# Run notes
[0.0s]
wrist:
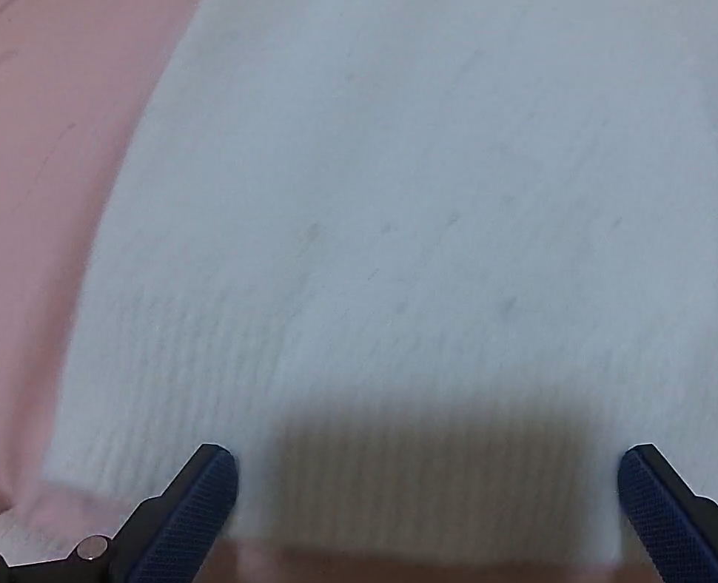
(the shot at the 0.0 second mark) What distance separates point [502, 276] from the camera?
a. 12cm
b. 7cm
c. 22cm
a
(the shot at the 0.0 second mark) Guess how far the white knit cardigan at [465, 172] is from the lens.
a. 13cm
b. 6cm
a
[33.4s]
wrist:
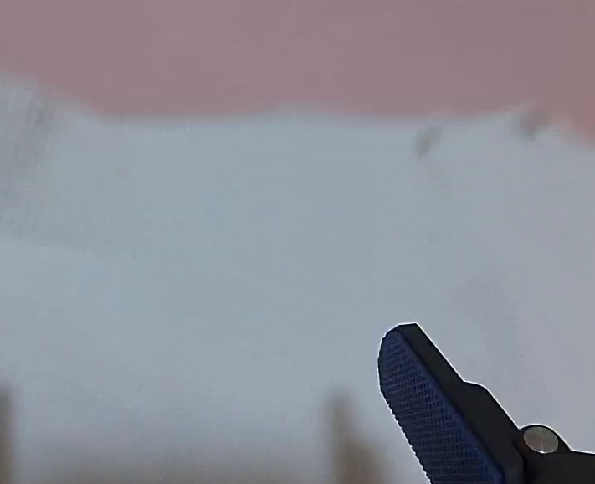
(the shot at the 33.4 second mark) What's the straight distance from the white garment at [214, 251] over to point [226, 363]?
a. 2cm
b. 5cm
b
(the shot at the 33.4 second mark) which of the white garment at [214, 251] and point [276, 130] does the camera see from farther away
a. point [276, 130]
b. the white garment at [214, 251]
a
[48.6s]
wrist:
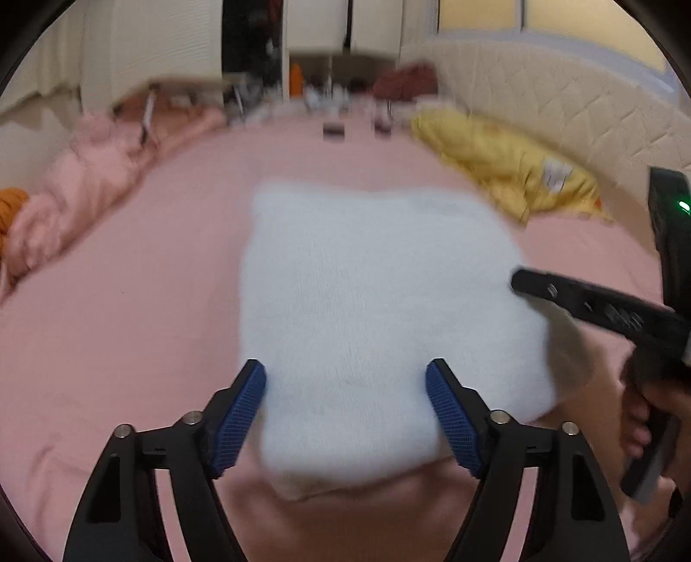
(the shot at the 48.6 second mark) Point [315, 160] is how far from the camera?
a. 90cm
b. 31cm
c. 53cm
c
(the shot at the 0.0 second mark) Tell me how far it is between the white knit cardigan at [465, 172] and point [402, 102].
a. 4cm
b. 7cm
a
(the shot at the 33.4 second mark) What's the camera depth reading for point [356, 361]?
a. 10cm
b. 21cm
b
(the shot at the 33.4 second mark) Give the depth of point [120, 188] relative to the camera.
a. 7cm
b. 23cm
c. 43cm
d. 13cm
b
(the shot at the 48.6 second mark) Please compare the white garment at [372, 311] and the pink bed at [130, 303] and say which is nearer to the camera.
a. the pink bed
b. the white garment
b
